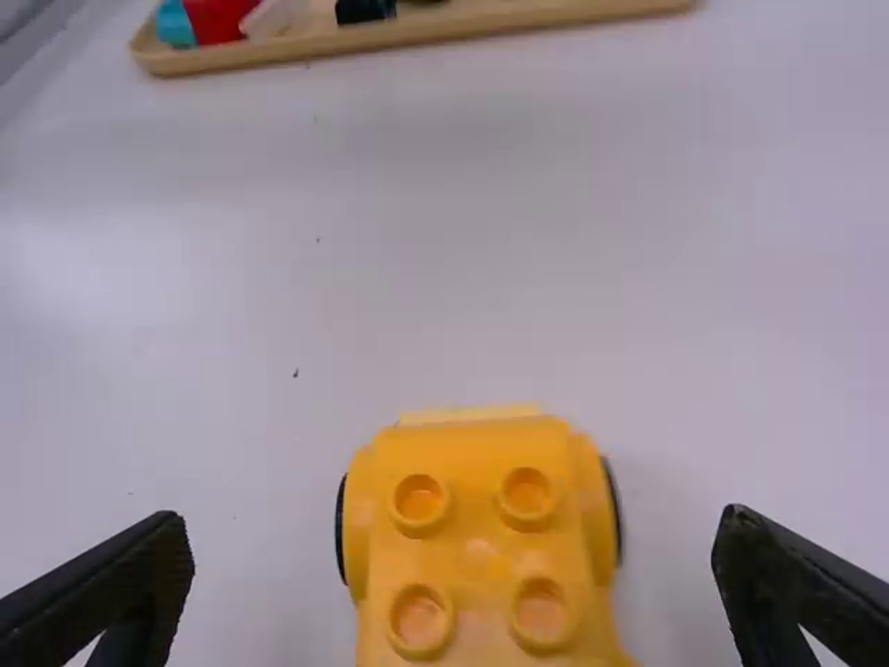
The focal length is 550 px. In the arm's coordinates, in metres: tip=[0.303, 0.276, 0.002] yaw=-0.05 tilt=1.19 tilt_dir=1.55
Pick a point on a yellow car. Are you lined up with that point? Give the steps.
Yellow car: at (479, 564)
Where the gripper would land if lowered straight down: (450, 539)
Offset right in the image ~ 0.005 m
Offset up in the image ~ -0.009 m
Image right, in the arm's axes = (cos(yaw), sin(yaw)) = (cos(-0.05), sin(-0.05)) = (0.999, -0.050)
Image up, in the arm's axes = (-sin(yaw), cos(yaw)) = (0.050, 0.999)
Move = offset right * image right + offset up * image up = 0.005 * (0.999, -0.050) + (-0.009) * (0.050, 0.999) = (0.005, -0.009) m
Goal = tip + move = (0.303, 0.276) + (0.005, -0.009) = (0.308, 0.267) m
Distance to move = sqrt(0.005**2 + (-0.009)**2) = 0.010 m
Lined up (within 0.02 m)? 0.010 < 0.02, so yes
